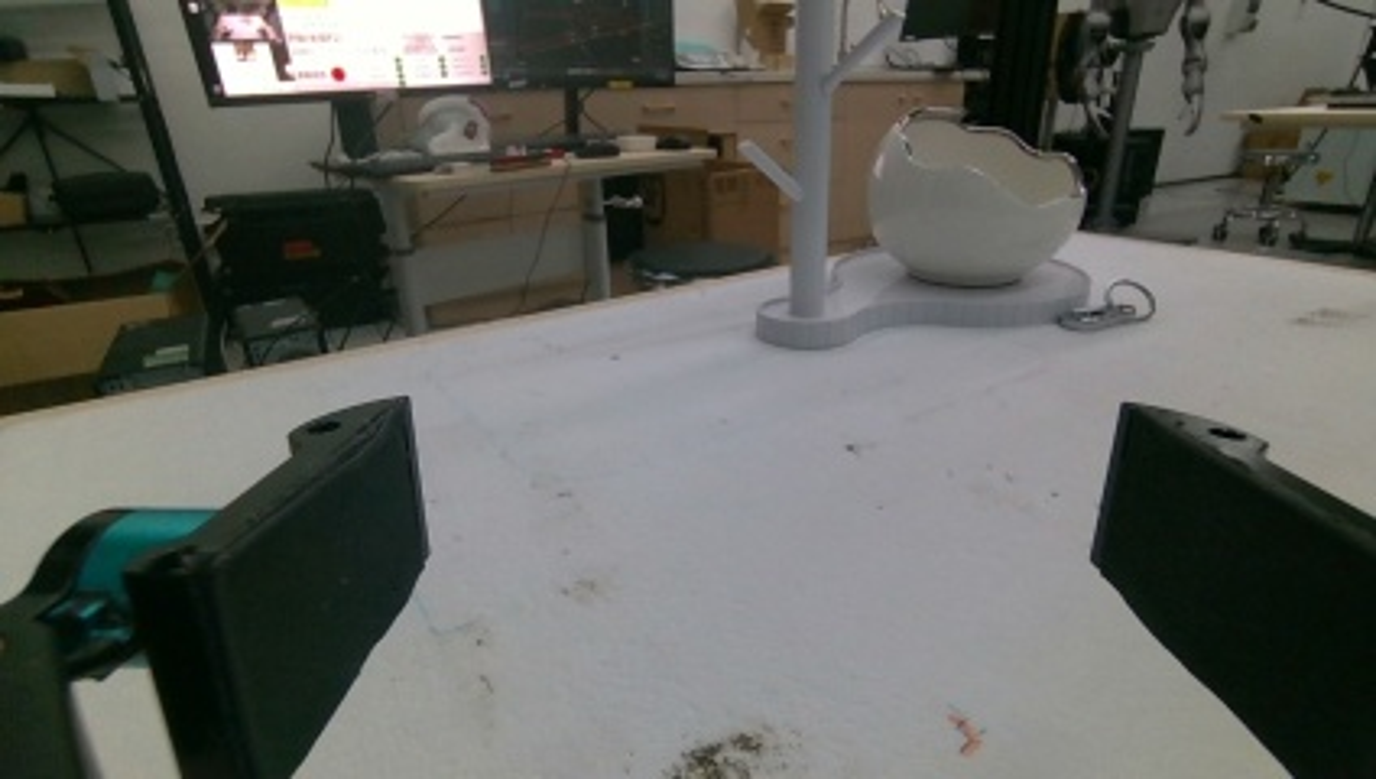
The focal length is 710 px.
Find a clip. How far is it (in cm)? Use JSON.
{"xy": [1114, 316], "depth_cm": 42.4}
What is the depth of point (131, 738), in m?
0.16
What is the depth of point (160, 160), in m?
2.26
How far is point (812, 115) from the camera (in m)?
0.36
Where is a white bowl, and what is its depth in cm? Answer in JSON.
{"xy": [978, 199], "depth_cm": 40.7}
